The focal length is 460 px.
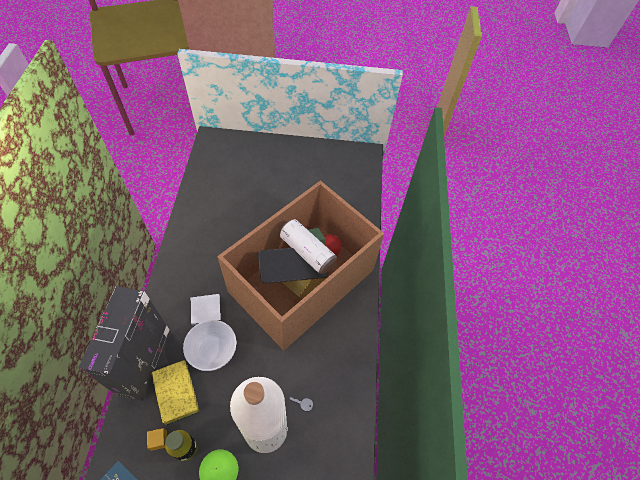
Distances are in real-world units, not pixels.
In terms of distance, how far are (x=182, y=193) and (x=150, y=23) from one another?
136.7 cm

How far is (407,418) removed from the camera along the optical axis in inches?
47.86

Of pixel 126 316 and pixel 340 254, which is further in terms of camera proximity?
pixel 340 254

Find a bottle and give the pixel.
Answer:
(181,445)

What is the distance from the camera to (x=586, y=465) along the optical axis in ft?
5.479

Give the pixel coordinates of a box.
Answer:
[126,344]

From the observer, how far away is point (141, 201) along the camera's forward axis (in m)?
2.201

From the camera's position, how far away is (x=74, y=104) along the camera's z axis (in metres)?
1.326

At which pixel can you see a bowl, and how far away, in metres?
(209, 345), 1.027 metres

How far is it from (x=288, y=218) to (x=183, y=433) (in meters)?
0.494

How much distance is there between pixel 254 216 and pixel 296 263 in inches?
10.73

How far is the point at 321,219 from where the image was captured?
3.863 ft

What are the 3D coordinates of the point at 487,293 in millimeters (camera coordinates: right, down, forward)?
(734, 235, 2020)

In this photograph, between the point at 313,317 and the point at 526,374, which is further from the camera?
the point at 526,374

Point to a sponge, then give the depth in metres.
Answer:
(175, 392), 0.948 metres

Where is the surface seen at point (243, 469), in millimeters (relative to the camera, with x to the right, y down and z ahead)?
(-150, 450, 903)

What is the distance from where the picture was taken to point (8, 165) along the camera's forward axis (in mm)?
1082

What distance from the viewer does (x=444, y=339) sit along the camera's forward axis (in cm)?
94.1

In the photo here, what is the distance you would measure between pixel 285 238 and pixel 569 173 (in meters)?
1.993

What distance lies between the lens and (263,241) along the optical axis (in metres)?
1.049

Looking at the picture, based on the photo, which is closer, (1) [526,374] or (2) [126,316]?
(2) [126,316]
